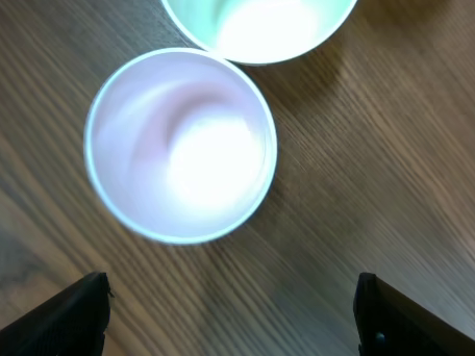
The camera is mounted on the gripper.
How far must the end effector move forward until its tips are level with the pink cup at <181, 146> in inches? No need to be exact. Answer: 5 inches
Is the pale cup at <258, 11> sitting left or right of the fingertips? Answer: right
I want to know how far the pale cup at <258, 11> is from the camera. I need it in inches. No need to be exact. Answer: 8 inches
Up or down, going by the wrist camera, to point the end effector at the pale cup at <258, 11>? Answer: up
